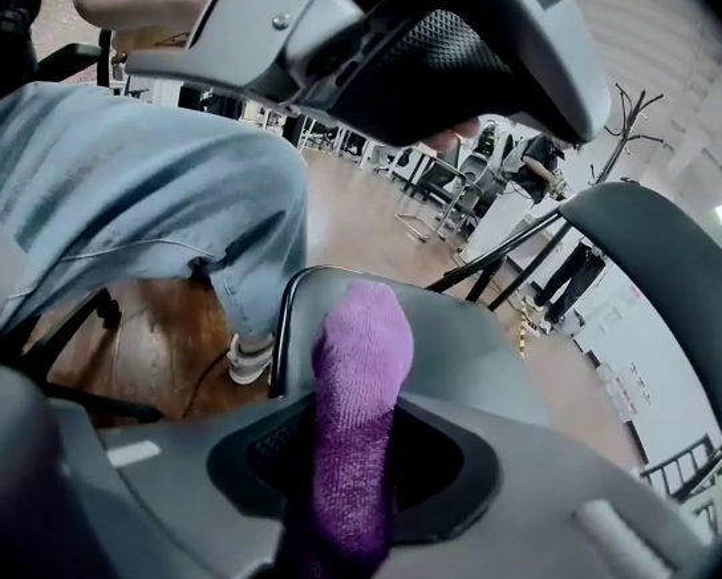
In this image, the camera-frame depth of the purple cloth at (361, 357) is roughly 8.8 cm.
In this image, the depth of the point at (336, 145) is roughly 377.7 cm.
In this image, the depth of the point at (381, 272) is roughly 109.1 cm.
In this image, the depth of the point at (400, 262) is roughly 127.3 cm.
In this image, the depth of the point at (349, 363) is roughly 8.6 cm.
